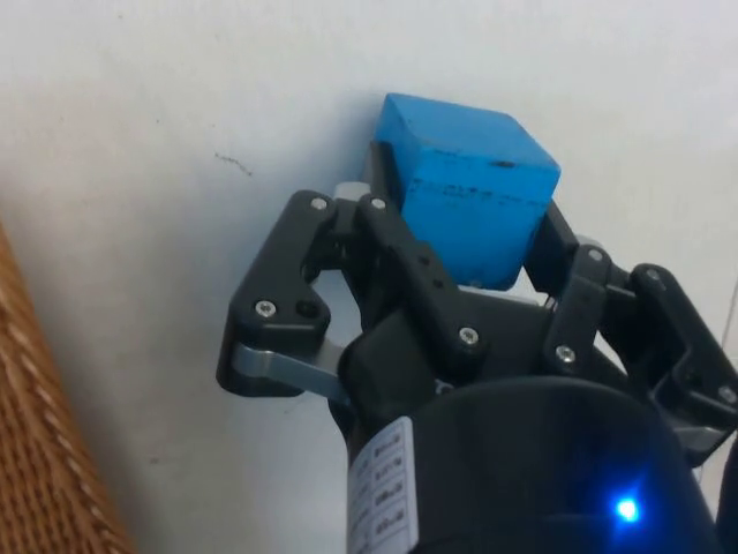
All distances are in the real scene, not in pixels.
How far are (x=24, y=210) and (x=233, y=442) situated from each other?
150 millimetres

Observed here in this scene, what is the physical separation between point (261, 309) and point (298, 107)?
14.1cm

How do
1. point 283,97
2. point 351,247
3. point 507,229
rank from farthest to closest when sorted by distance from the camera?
point 283,97 > point 507,229 > point 351,247

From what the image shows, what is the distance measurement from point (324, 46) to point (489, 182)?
0.309ft

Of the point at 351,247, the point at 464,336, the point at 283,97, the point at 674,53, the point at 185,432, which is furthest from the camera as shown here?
the point at 185,432

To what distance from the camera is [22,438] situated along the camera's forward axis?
0.30 metres

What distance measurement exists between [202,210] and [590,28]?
0.17 m

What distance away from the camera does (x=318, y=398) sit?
13.80 inches

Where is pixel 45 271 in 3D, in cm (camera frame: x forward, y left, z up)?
(27.6, 12.7, 0.7)

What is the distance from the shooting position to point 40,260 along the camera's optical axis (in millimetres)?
273

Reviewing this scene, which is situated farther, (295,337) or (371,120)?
(371,120)

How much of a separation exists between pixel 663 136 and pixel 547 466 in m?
0.26

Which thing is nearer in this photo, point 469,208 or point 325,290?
point 469,208

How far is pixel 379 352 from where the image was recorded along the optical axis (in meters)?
0.14

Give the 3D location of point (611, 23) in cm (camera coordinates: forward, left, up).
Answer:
(28.9, -9.8, 10.8)

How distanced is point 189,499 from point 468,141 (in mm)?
245

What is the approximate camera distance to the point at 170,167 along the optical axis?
10.55 inches

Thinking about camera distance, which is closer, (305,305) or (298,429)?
(305,305)

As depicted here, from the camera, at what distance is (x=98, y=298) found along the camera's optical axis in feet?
0.95

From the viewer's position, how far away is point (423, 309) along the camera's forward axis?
15.0cm

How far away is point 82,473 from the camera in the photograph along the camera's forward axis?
25.0 centimetres

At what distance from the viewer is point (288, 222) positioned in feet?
0.59

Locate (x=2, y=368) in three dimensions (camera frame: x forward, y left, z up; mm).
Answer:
(268, 139, -30)
